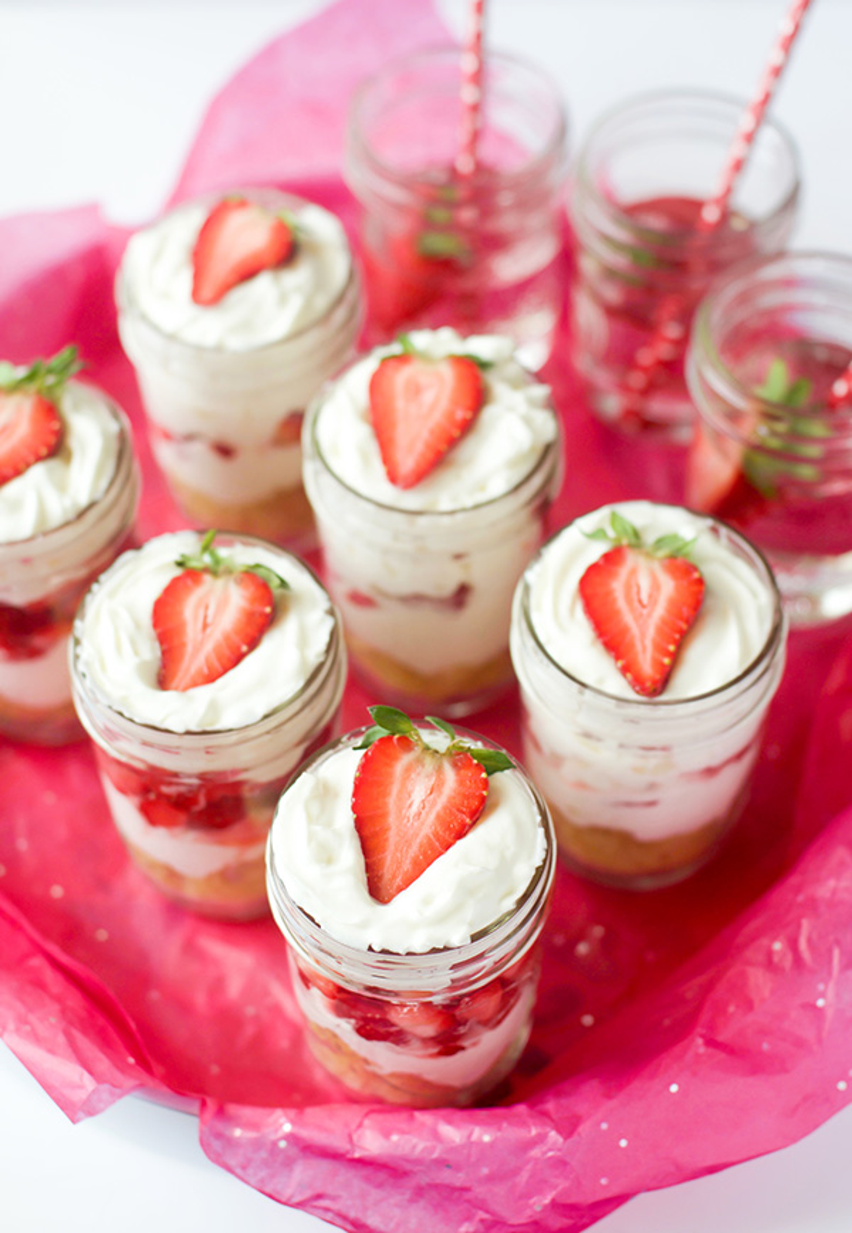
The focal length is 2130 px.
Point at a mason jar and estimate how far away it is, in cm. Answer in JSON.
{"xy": [631, 740], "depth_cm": 57.1}
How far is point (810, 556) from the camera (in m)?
0.68
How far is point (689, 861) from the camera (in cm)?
62.5
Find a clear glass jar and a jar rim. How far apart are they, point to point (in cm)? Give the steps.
Clear glass jar: pixel (418, 993), depth ~ 52.5 cm
Jar rim: pixel (435, 955), depth ~ 51.4 cm
Difference across the image ~ 1.2 cm
Depth difference = 52.5 - 51.4 = 1.1 cm
Total distance = sqrt(difference across the image**2 + depth difference**2) = sqrt(1.2**2 + 1.1**2) = 1.6 cm
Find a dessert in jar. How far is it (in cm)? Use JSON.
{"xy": [412, 908], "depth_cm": 52.3}
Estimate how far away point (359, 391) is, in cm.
63.4
